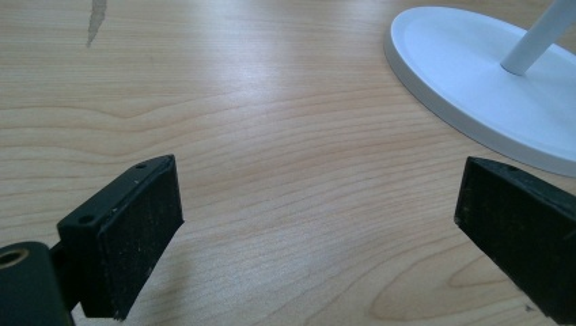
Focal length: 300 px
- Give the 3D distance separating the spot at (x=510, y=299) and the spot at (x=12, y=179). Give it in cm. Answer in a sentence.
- My estimate is 20.9 centimeters.
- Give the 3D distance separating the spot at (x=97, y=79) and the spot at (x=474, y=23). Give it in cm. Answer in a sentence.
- My estimate is 32.9 centimeters.
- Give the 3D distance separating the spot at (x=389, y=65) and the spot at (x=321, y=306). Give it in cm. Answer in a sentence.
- My estimate is 18.7 centimeters.
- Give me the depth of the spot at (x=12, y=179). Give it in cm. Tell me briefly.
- About 11.7 centimeters.
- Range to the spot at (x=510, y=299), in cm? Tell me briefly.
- Somewhere near 12.2 centimeters.
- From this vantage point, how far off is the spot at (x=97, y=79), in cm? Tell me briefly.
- Somewhere near 16.1 centimeters.
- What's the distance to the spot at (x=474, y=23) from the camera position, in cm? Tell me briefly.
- Close to 28.9 centimeters.
